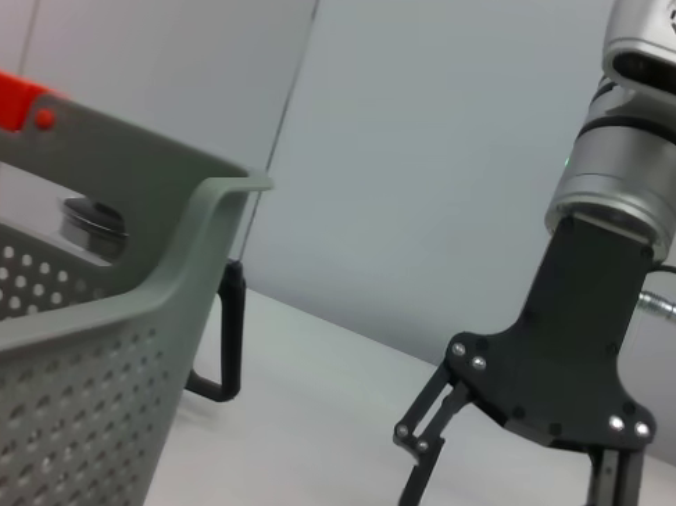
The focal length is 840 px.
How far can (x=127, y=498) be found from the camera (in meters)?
0.310

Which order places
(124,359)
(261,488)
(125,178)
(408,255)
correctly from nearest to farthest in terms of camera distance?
(124,359) → (125,178) → (261,488) → (408,255)

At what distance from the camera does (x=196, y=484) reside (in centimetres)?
47.9

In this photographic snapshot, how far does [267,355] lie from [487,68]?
371 mm

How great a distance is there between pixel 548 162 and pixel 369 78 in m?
0.205

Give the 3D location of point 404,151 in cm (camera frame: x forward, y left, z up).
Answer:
(88.7, -7.0, 10.7)

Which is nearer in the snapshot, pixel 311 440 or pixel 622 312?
pixel 622 312

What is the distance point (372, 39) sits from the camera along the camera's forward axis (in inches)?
34.71

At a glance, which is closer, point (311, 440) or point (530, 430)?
point (530, 430)

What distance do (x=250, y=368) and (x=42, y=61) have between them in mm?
283

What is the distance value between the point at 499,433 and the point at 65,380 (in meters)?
0.547

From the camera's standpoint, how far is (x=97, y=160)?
0.366 metres

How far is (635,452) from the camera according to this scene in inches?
14.79

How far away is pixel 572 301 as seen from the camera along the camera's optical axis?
39.3 centimetres

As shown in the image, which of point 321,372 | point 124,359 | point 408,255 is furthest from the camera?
point 408,255

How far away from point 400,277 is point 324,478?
0.394m

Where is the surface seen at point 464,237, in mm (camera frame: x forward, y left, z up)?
(883, -132, 16)

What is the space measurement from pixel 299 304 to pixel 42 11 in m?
0.471

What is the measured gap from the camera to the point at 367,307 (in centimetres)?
91.7

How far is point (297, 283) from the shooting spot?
93.4 cm

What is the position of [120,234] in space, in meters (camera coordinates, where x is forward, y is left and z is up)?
(0.504, 0.129, 0.011)

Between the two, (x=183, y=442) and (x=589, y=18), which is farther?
(x=589, y=18)

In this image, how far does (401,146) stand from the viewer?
2.912 ft
